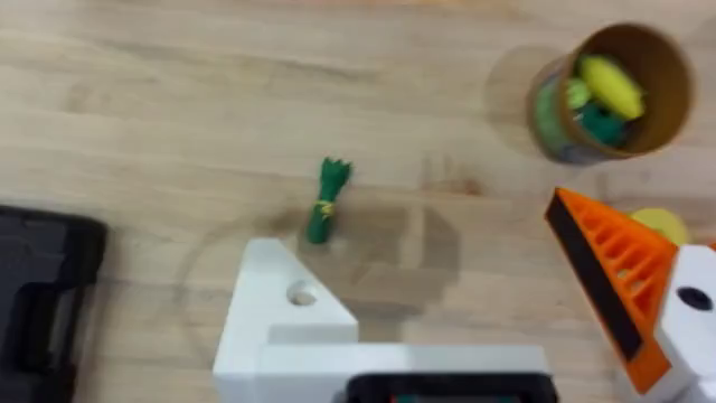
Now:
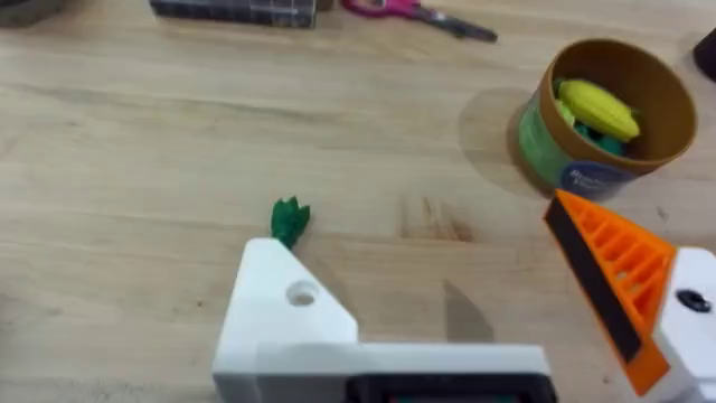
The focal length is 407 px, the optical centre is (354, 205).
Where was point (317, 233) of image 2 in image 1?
[356, 185]
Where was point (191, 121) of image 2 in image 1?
[250, 77]
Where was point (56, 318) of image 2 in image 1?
[171, 244]
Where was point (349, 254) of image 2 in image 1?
[381, 204]
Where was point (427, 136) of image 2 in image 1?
[455, 95]
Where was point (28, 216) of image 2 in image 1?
[135, 164]
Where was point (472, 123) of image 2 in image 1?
[497, 83]
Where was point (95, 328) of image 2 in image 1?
[199, 252]
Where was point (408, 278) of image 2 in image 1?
[425, 224]
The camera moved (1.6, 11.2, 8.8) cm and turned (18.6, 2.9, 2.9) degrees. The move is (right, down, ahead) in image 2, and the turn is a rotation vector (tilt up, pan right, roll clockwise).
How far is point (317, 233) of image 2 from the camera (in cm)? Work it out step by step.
Same point in image 1: (356, 185)
Lens distortion: small
Without the rotation = (356, 185) rotated by (-18.6, -2.9, -2.9) degrees = (337, 321)
Parallax in y = 321 − 233 = 88 px
Pixels from centre = 321 − 205 = 116 px
Depth = (focal length × move down − pixels from centre × move ahead) ÷ parallax = (407 × 11.2 − 116 × 8.8) ÷ 88 = (4558.4 − 1020.8) ÷ 88 = 3537.6 ÷ 88 = 40.2 cm
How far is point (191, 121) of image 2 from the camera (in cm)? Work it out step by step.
Same point in image 1: (250, 77)
Lens distortion: small
Without the rotation = (250, 77) rotated by (-18.6, -2.9, -2.9) degrees = (230, 218)
Parallax in y = 218 − 121 = 97 px
Pixels from centre = 218 − 205 = 13 px
Depth = (focal length × move down − pixels from centre × move ahead) ÷ parallax = (407 × 11.2 − 13 × 8.8) ÷ 97 = (4558.4 − 114.4) ÷ 97 = 4444 ÷ 97 = 45.8 cm
